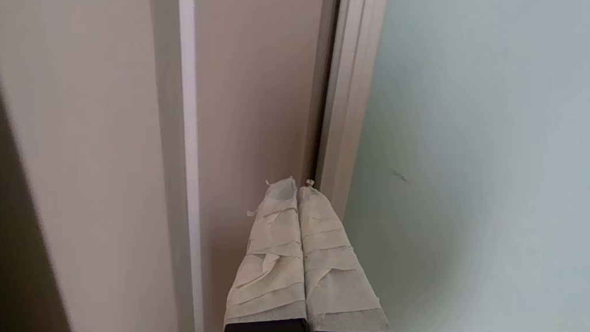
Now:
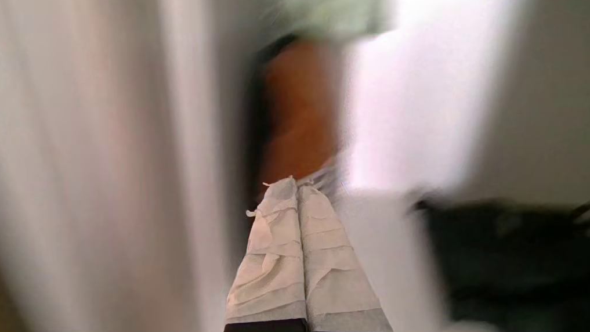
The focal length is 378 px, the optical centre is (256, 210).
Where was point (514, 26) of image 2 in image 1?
out of view
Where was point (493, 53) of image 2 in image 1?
out of view
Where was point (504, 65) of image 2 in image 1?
out of view
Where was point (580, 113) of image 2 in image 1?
out of view
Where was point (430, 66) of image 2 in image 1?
out of view
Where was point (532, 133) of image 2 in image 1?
out of view
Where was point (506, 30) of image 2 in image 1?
out of view
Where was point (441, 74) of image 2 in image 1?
out of view
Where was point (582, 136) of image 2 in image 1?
out of view
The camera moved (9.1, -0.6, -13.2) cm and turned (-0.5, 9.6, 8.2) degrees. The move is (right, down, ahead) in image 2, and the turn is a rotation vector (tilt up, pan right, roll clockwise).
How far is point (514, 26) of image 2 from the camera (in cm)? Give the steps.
Same point in image 1: out of view, so can't triangulate
Estimated depth ≈ 62.6 cm
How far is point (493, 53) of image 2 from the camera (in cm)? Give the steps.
Same point in image 1: out of view, so can't triangulate
Estimated depth ≈ 65.3 cm
